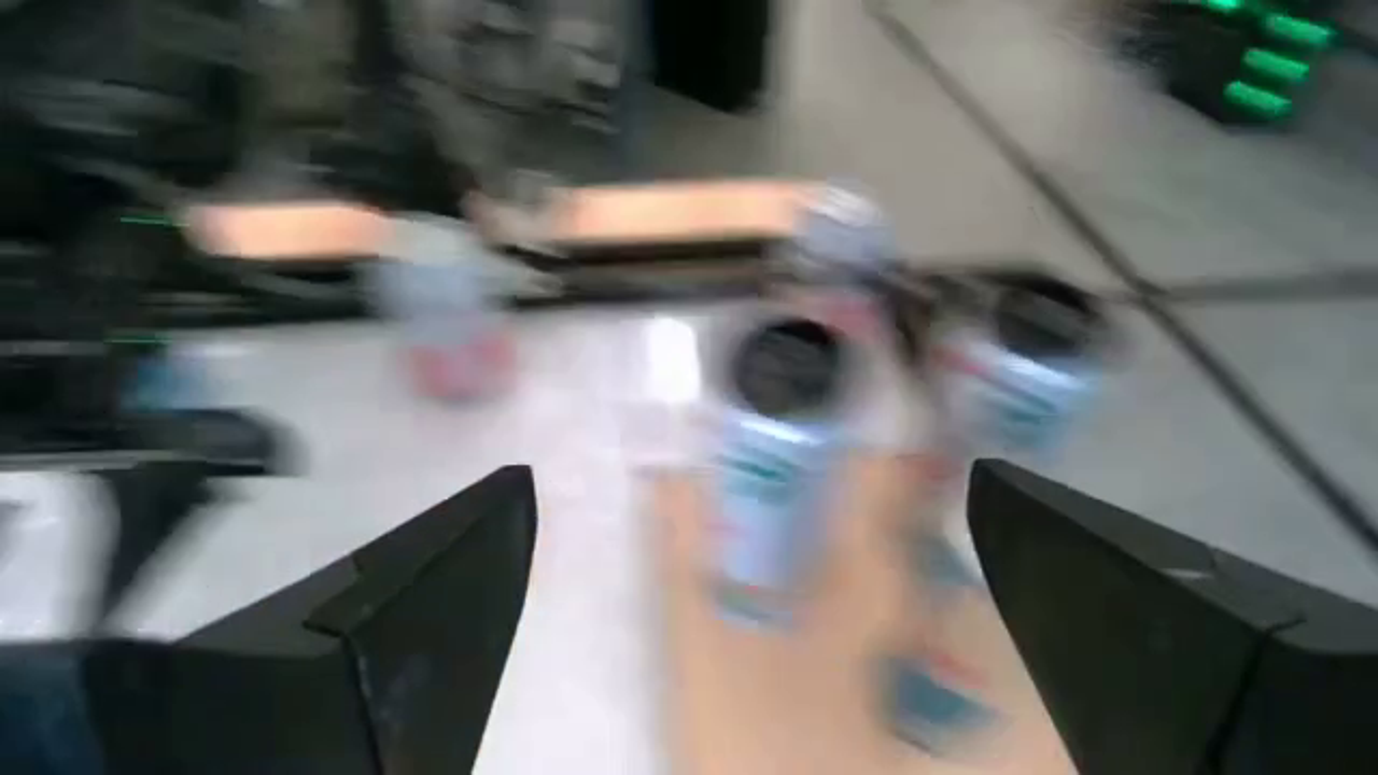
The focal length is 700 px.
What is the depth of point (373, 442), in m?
0.481
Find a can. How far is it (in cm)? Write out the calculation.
Position in the image: (786, 364)
Endpoints: (718, 463), (831, 477)
Span in the image = sqrt((831 - 718)^2 + (477 - 463)^2) = 114 px
True span ≈ 4.1 cm
Distance from the camera = focal length * true span / span in the image = 700 * 4.1 / 114 = 25.2 cm
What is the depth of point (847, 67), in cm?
302.1
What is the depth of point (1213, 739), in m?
0.064
